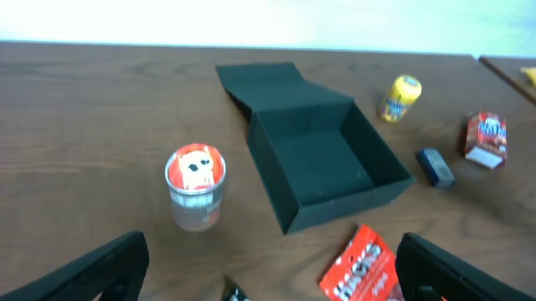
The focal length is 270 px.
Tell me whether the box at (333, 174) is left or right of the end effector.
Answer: right
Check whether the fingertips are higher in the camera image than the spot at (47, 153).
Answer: no
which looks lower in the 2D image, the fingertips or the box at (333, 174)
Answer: the fingertips
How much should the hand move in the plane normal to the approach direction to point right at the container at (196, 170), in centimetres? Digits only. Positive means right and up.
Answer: [-8.7, -9.0]
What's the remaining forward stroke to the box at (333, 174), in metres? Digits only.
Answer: 0.341
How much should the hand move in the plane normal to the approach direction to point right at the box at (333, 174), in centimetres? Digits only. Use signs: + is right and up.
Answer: [11.2, -17.6]
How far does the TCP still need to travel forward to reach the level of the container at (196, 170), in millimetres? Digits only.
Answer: 208
